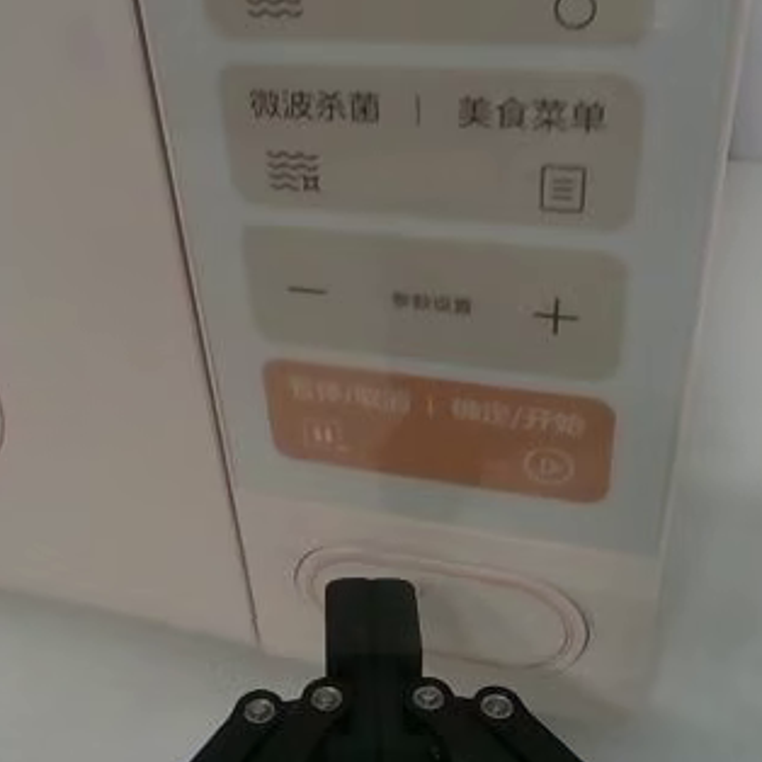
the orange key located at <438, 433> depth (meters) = 0.161
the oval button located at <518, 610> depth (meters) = 0.179
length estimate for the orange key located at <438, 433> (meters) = 0.058
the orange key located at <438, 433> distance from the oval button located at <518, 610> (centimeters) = 4.4
